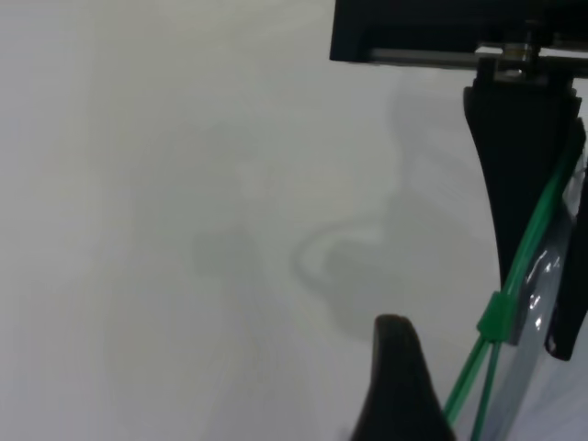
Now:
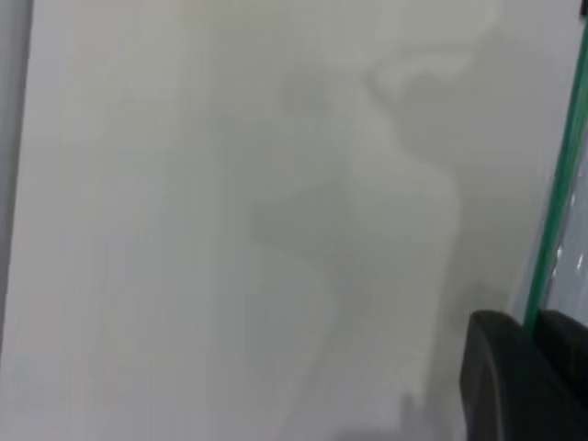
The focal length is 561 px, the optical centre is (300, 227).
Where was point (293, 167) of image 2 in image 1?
[174, 293]
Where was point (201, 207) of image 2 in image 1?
[82, 342]
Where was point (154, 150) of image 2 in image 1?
[31, 286]
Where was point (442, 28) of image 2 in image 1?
[303, 152]
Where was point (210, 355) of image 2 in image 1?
out of view
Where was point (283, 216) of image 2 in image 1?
[166, 344]
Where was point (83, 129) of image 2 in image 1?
out of view
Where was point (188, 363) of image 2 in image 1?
out of view
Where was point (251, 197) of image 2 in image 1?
[133, 328]
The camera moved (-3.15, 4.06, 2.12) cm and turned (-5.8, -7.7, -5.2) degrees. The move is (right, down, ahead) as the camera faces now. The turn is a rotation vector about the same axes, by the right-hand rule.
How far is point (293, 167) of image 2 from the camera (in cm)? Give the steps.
Match in image 1: (174, 293)
Lens distortion: small
Corrected for the turn = (174, 293) rotated by (5.8, 7.7, 5.2) degrees = (249, 227)
Parallax in y = 227 - 167 = 60 px
Pixels from centre = 227 - 227 = 0 px
Depth = (focal length · move down - pixels from centre · move ahead) / parallax = (561 · 4.06 - 0 · 2.12) / 60 = (2277.66 - 0) / 60 = 2277.66 / 60 = 38.0 cm
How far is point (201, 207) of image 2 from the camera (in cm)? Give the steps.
Match in image 1: (82, 342)
Lens distortion: small
Corrected for the turn = (82, 342) rotated by (5.8, 7.7, 5.2) degrees = (161, 265)
Parallax in y = 265 - 207 = 58 px
Pixels from centre = 265 - 227 = 38 px
Depth = (focal length · move down - pixels from centre · move ahead) / parallax = (561 · 4.06 - 38 · 2.12) / 58 = (2277.66 - 80.56) / 58 = 2197.1 / 58 = 37.9 cm
